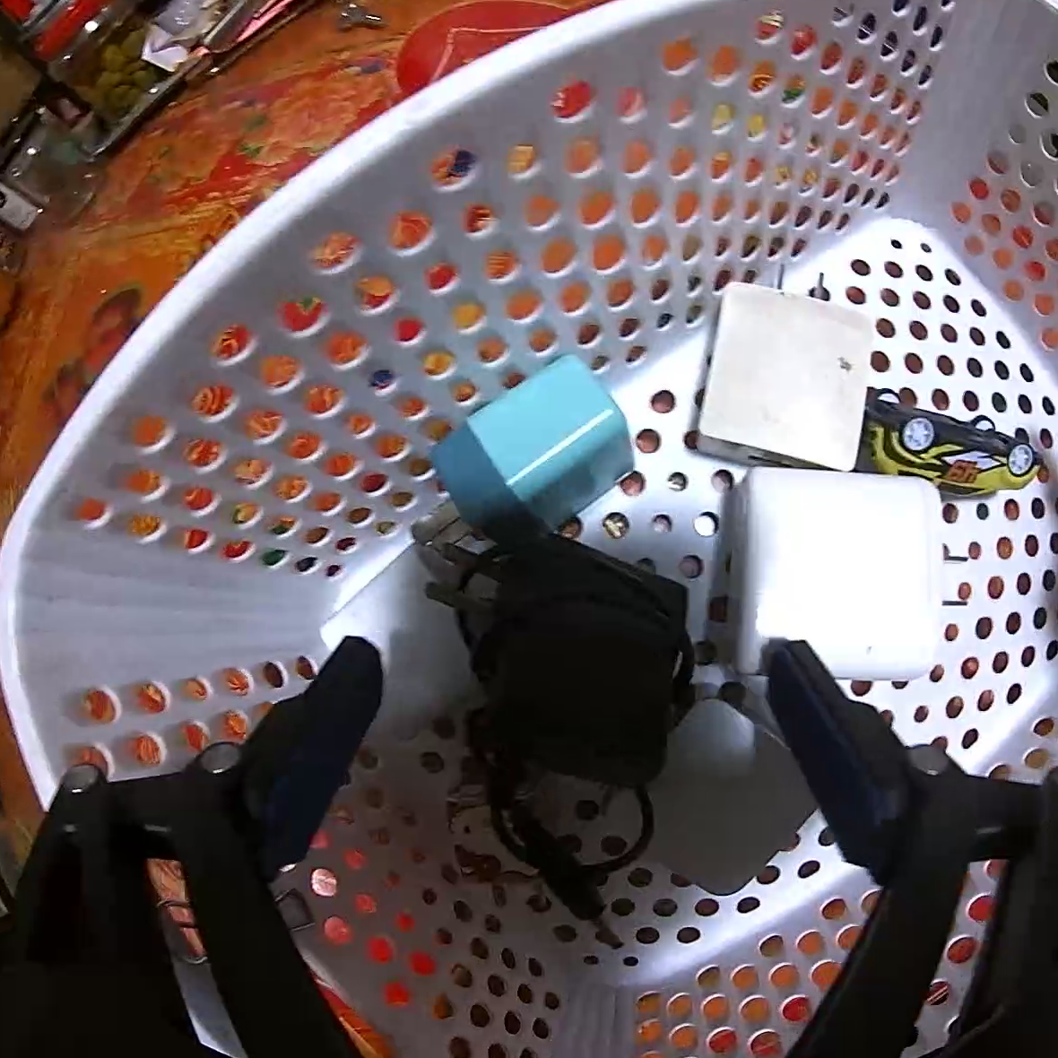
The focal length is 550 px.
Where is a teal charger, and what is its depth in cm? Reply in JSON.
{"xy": [536, 458], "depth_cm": 14.5}
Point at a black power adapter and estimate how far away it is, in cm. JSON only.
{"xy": [581, 654], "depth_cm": 13.3}
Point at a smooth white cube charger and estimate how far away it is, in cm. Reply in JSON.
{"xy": [837, 575], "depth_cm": 13.8}
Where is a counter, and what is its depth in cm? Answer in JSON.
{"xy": [249, 162], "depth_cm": 25.2}
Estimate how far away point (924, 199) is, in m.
0.163
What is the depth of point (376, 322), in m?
0.103
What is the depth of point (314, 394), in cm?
11.0
